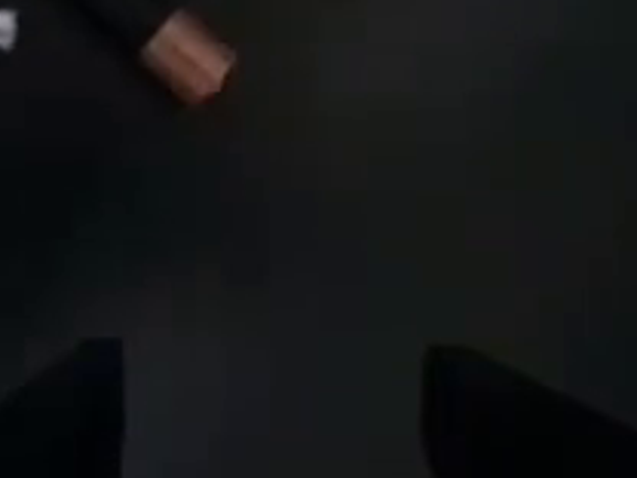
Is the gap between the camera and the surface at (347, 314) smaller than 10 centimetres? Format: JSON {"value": false}
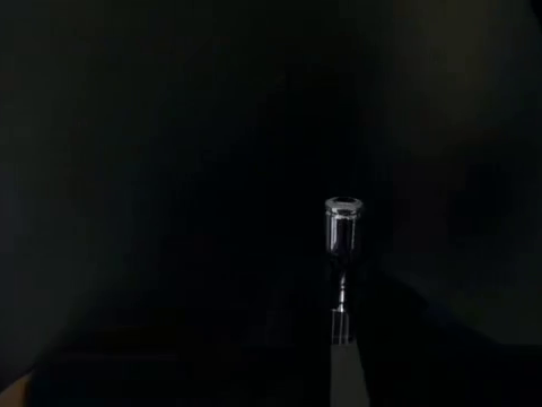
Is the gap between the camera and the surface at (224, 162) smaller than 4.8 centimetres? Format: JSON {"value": false}
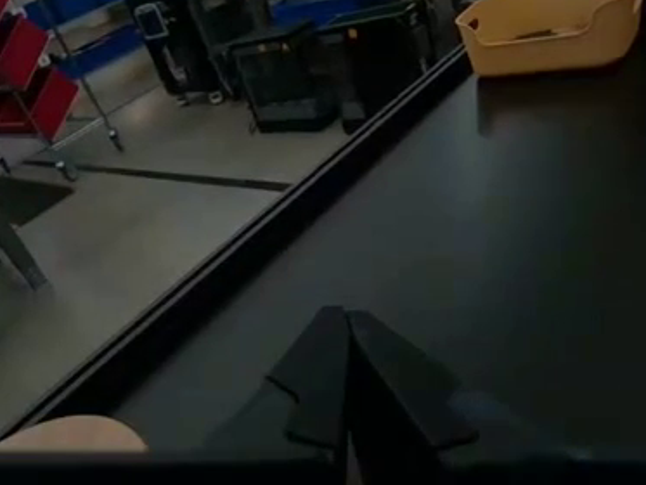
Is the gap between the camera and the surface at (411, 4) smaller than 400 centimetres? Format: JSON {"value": true}
